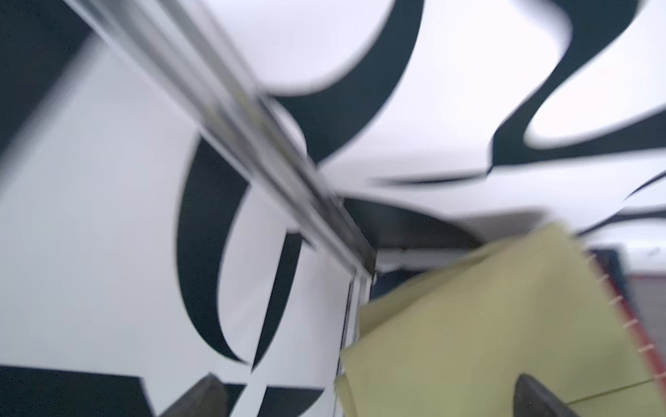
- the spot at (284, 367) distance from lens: 27.4 cm
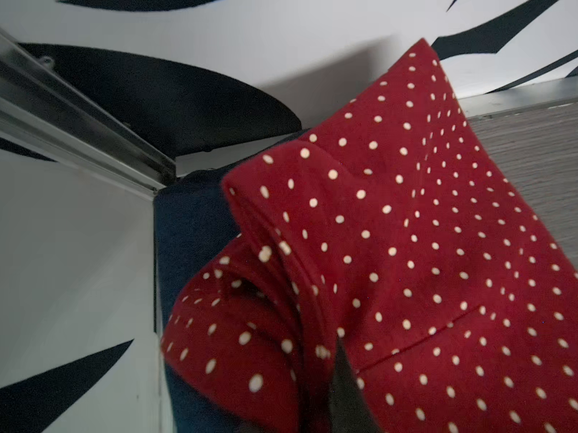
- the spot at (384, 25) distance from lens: 15.4 cm
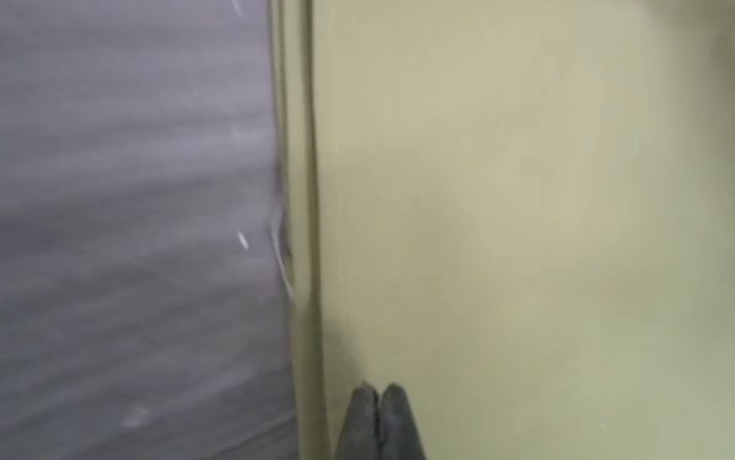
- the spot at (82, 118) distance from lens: 9.9 cm
